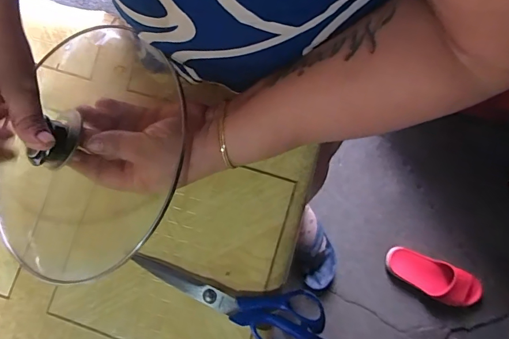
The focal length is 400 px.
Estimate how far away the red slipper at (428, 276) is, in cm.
100.4
